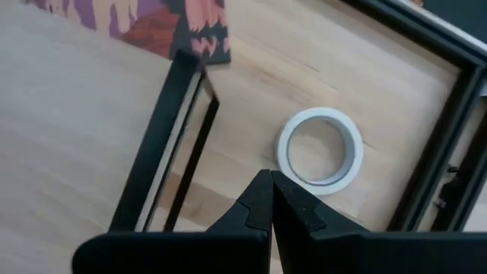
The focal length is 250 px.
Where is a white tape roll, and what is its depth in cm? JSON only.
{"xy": [325, 186], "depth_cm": 28.9}
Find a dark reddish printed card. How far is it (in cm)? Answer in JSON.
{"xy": [163, 26], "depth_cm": 27.7}
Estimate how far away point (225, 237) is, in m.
0.03
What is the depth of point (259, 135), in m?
0.30
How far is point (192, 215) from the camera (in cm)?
29.2
